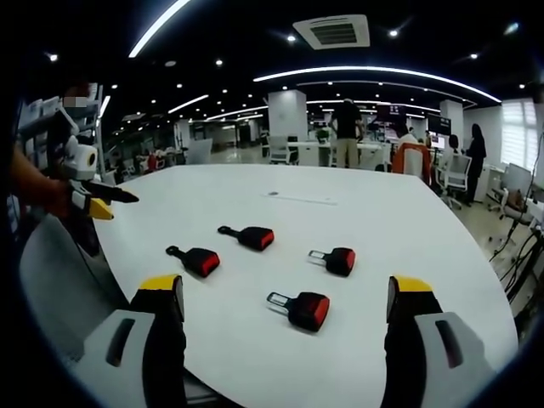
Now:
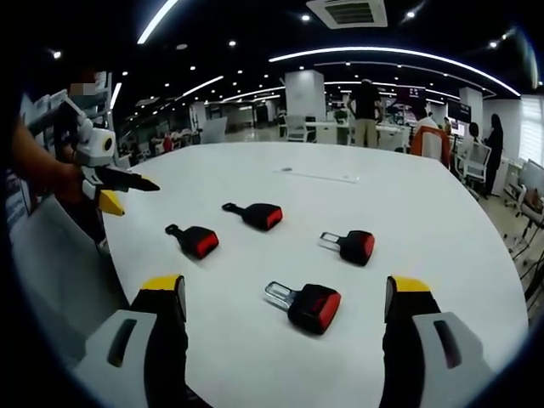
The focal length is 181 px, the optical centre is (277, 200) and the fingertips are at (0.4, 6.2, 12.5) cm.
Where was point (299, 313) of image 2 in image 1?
[297, 315]
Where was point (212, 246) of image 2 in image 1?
[214, 266]
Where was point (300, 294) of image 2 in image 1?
[296, 301]
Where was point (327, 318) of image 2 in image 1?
[320, 317]
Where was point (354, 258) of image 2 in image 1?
[338, 271]
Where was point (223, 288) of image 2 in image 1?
[229, 301]
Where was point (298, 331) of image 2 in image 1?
[297, 330]
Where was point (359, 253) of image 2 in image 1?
[342, 266]
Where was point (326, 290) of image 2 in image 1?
[318, 295]
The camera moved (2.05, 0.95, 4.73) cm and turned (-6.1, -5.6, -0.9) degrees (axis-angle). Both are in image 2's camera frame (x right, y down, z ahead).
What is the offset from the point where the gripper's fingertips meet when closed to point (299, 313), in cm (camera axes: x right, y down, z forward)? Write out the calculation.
Same point in image 1: (297, 315)
Lens distortion: too large to triangulate
Depth ≈ 15.5 cm
Right of the camera ≈ 2.2 cm
Down from the camera ≈ 11.4 cm
Offset = (right, down, depth) - fingertips = (2.2, 11.4, 15.5) - (0.4, 6.2, 12.5) = (1.8, 5.2, 3.0) cm
Between the fingers? no
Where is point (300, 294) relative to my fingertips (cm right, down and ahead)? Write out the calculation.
Same point in image 1: (296, 301)
Lens distortion: too large to triangulate
Depth ≈ 17.6 cm
Right of the camera ≈ 2.5 cm
Down from the camera ≈ 10.3 cm
Offset = (right, down, depth) - fingertips = (2.5, 10.3, 17.6) - (0.4, 6.2, 12.5) = (2.1, 4.1, 5.1) cm
Between the fingers? no
